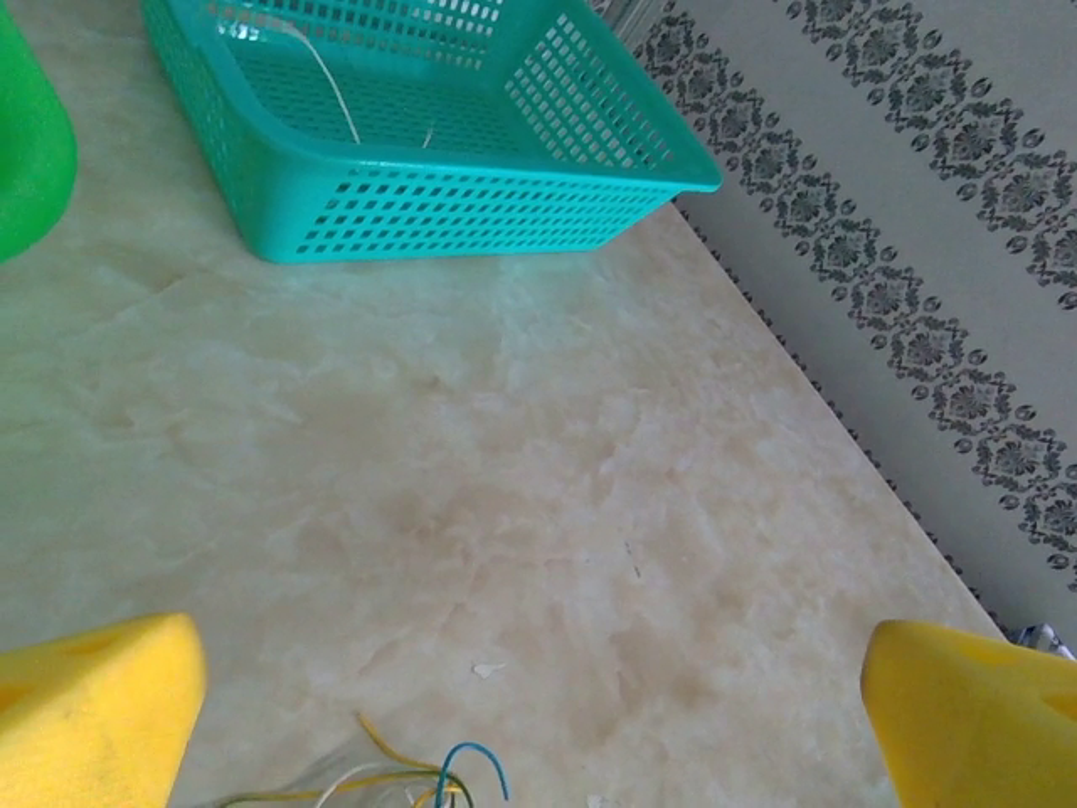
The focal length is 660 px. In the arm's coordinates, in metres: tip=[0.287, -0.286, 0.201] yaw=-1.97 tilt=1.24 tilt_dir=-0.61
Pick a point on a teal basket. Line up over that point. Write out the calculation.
Teal basket: at (456, 209)
Spot straight below the gripper: below the image
Gap right in the image ≈ 0.020 m
Gap up in the image ≈ 0.290 m
Image right, in the arm's axes = (cos(yaw), sin(yaw)) = (cos(-1.97), sin(-1.97)) = (-0.389, -0.921)
Image up, in the arm's axes = (-sin(yaw), cos(yaw)) = (0.921, -0.389)
Move = gap right · image right + gap up · image up = 0.020 · (-0.389, -0.921) + 0.290 · (0.921, -0.389) = (0.259, -0.131) m
Goal = tip + move = (0.287, -0.286) + (0.259, -0.131) = (0.546, -0.417) m
Length of the move = √(0.259² + (-0.131)²) = 0.290 m
Already lined up (within 0.02 m)? 0.290 ≥ 0.02, so no
